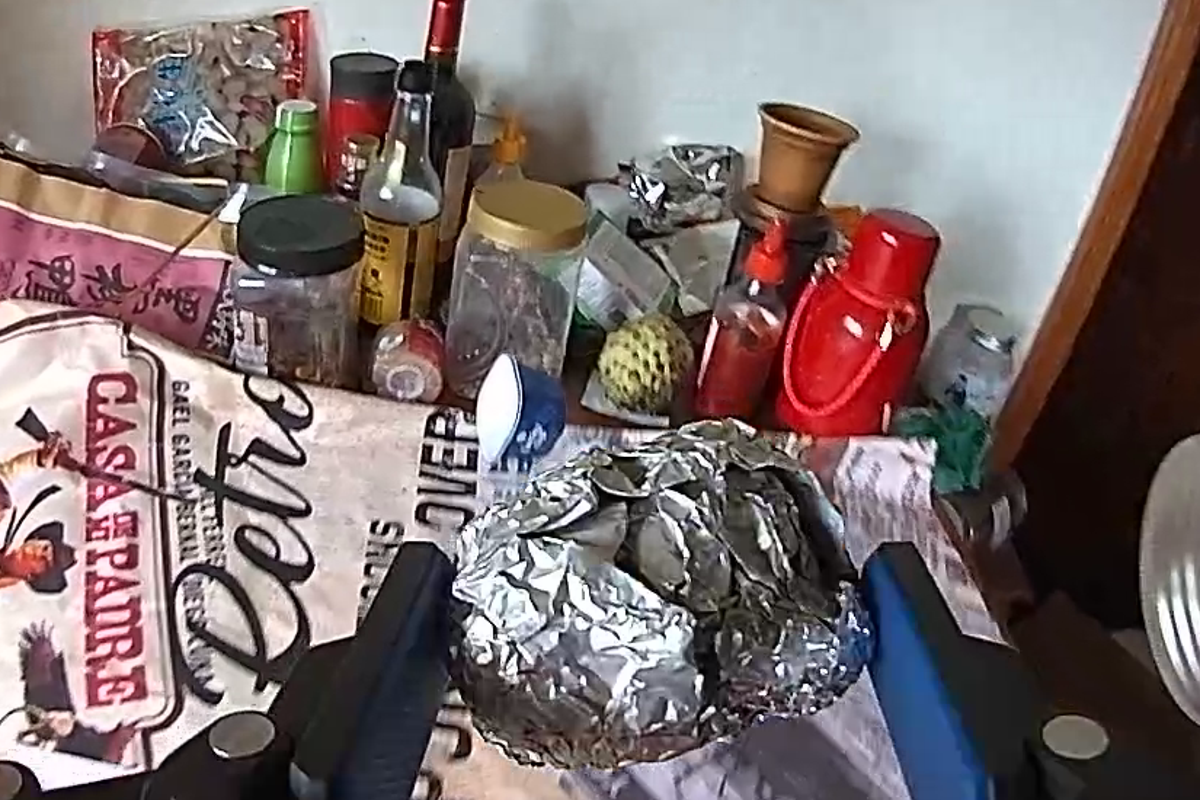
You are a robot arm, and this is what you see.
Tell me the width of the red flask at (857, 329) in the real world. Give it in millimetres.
104 millimeters

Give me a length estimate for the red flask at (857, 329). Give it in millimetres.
176 millimeters

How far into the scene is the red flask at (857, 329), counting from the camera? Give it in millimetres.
654 millimeters

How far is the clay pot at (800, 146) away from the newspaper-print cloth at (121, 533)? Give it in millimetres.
567 millimeters

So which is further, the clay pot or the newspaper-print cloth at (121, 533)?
the clay pot

